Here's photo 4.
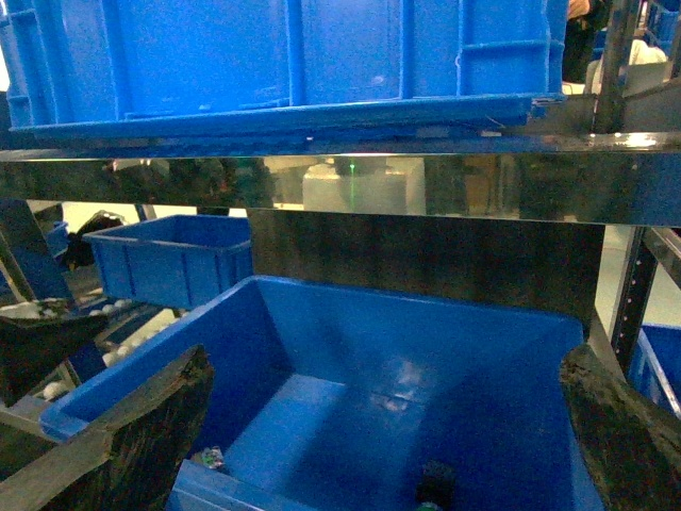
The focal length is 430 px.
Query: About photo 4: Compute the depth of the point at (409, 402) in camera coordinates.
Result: 613 mm
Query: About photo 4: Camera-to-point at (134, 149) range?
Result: 351 mm
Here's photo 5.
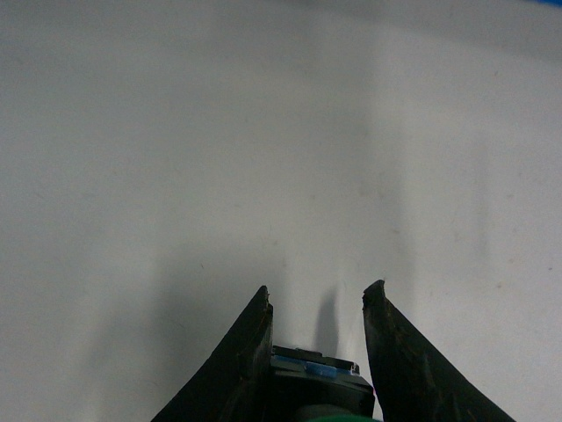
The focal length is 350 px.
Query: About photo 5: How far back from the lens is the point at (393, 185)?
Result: 149 mm
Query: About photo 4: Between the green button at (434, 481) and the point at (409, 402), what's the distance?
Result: 162 mm
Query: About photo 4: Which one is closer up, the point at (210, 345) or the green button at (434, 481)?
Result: the green button at (434, 481)
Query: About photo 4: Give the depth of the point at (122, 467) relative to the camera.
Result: 71 mm
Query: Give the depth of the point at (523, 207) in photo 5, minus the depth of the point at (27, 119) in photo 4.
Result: -190 mm
